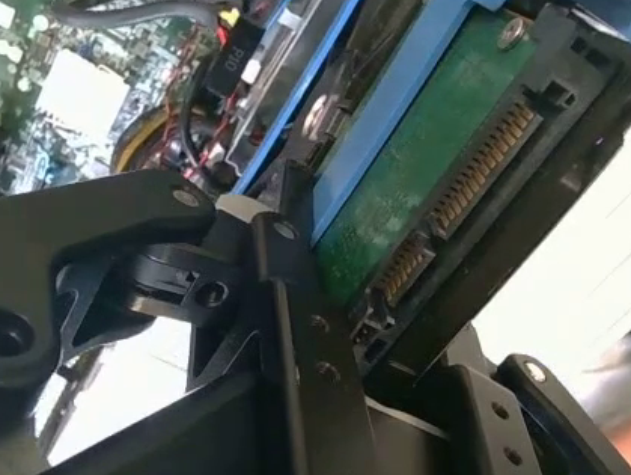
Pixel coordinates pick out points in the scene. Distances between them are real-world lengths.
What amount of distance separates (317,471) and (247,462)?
0.034 feet

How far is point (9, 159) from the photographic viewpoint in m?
0.392

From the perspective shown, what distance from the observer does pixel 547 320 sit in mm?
477

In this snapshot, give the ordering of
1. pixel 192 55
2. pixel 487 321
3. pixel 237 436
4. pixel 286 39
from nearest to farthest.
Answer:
1. pixel 237 436
2. pixel 286 39
3. pixel 192 55
4. pixel 487 321

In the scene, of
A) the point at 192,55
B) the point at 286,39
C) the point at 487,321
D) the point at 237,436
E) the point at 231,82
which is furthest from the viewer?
the point at 487,321

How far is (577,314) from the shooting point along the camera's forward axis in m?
0.474

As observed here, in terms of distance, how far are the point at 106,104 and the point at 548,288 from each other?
34.6 cm

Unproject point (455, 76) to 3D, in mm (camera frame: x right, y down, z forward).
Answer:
(26, -30, 109)

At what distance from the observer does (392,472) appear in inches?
3.33

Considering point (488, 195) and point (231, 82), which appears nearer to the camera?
point (488, 195)

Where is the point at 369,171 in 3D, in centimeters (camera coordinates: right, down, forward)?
(1.1, -1.4, 12.5)

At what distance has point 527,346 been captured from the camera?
1.606 ft

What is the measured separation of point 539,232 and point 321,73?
0.350 feet

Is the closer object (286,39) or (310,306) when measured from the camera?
(310,306)

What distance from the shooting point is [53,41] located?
355 mm

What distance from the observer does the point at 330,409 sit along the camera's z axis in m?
0.077

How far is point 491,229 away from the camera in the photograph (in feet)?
0.324

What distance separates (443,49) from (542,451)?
7.8 cm

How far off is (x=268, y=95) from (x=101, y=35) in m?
0.162

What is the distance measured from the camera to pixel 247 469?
2.84 inches

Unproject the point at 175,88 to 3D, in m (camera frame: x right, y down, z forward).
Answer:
(-0.086, -0.092, 0.367)

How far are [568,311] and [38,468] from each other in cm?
46.8
